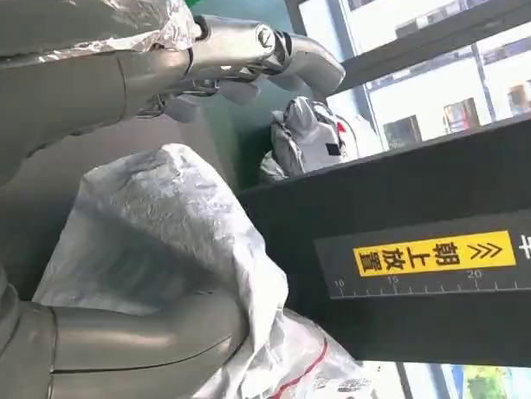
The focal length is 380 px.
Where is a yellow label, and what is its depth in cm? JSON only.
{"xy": [473, 251], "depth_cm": 23.1}
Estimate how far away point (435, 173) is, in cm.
23.3
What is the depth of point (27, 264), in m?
0.208
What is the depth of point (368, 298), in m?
0.276
